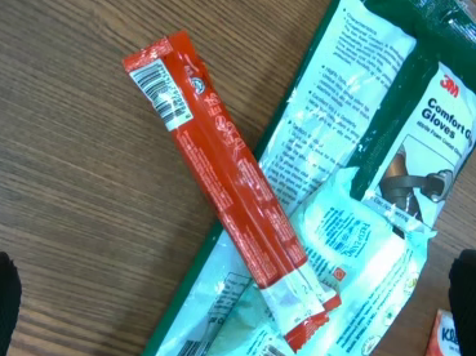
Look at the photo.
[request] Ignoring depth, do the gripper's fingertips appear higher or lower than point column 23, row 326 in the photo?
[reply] Higher.
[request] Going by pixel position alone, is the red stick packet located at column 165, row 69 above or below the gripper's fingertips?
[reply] Above.
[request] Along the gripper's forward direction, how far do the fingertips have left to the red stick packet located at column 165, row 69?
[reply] 0.113 metres.
